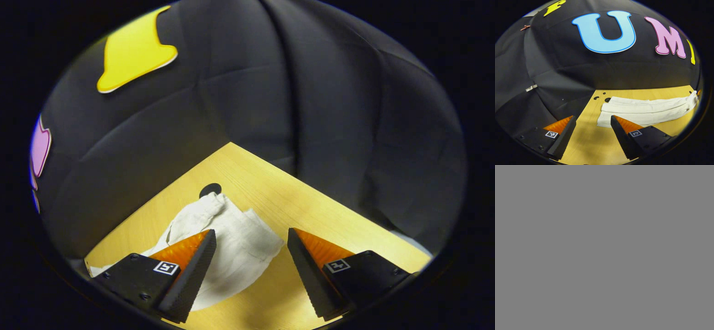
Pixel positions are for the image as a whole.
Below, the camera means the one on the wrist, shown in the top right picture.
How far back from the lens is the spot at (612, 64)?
17.2in.
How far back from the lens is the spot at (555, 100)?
20.4in.
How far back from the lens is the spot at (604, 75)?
19.7in.
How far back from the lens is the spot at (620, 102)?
17.7in.
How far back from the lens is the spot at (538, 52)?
14.3in.
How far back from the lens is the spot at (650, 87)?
20.3in.
